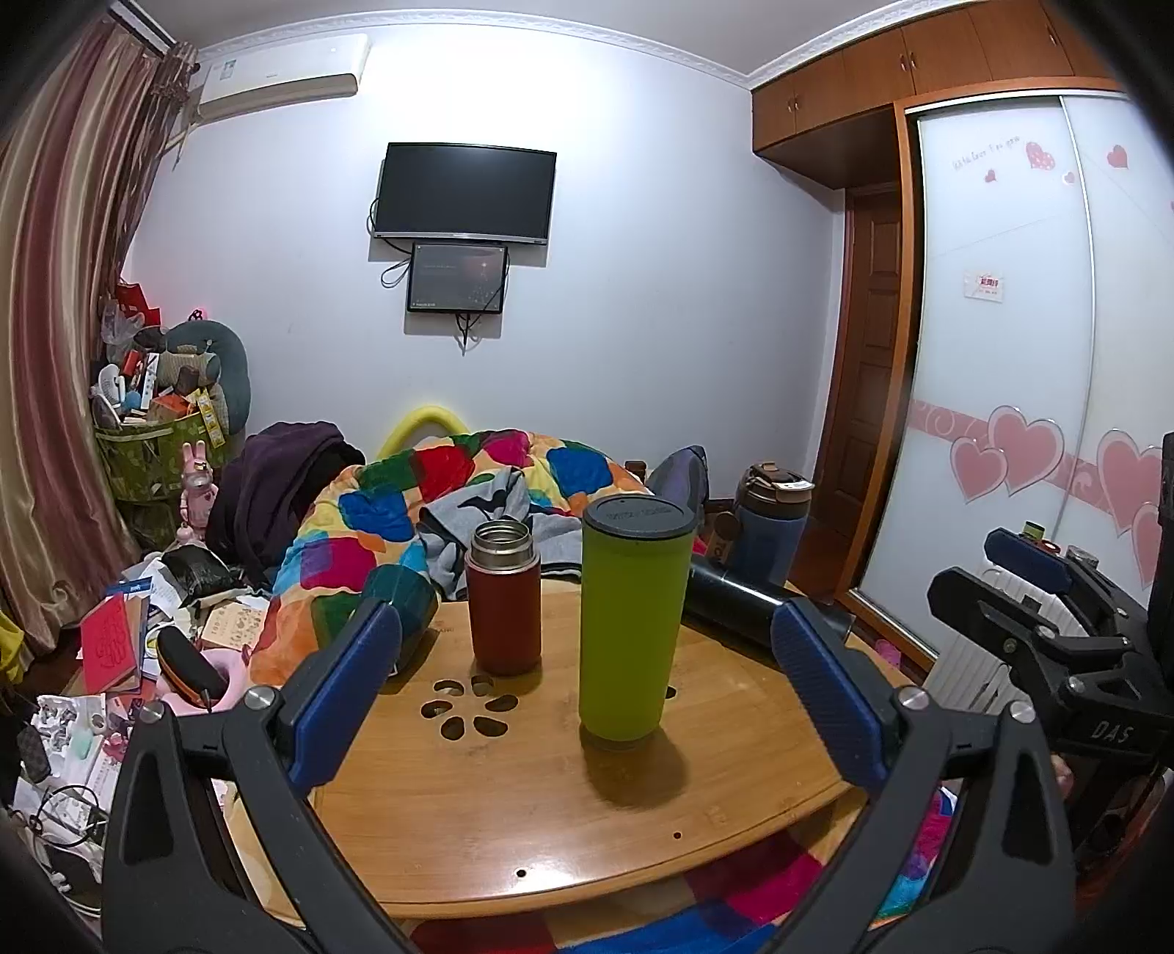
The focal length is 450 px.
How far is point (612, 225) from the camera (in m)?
1.861
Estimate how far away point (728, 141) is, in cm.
185.1
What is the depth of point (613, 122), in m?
1.671
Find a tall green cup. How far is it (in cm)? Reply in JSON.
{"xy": [637, 538], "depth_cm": 23.2}
